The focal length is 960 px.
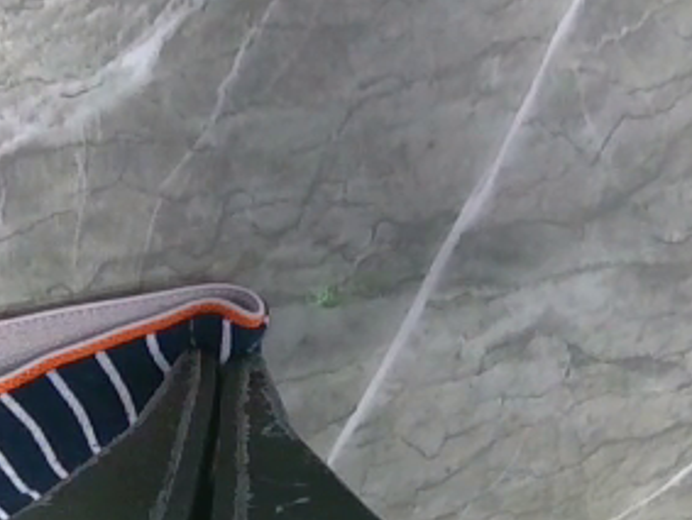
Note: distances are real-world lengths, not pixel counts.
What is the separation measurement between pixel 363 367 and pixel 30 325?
0.186 feet

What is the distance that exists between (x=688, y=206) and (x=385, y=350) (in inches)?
2.29

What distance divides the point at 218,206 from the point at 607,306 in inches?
3.01

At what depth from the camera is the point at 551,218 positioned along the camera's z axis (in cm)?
16.2

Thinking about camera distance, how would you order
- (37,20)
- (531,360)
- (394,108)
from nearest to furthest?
(37,20) < (394,108) < (531,360)

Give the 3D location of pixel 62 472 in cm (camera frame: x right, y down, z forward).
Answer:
(-4.5, 3.4, 15.0)

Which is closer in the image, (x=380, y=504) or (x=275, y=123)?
(x=275, y=123)

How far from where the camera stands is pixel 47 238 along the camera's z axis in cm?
13.3

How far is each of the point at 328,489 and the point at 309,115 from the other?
6.3cm

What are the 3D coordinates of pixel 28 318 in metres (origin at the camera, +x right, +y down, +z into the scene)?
(-0.047, 0.009, 0.137)

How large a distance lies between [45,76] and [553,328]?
0.325 ft

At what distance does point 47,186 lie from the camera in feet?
0.425

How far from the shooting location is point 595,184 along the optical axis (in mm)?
161

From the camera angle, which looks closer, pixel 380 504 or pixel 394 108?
pixel 394 108

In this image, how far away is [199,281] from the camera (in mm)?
145

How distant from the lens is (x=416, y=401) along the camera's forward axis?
173mm

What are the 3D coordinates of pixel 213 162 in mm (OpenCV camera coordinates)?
(-19, -14, 136)

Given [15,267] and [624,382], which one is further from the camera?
[624,382]

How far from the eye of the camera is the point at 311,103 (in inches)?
5.38

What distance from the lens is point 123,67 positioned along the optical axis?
0.409 ft

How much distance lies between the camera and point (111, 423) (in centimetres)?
14.8

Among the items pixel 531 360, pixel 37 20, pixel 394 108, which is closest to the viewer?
pixel 37 20

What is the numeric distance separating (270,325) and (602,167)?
6.0cm
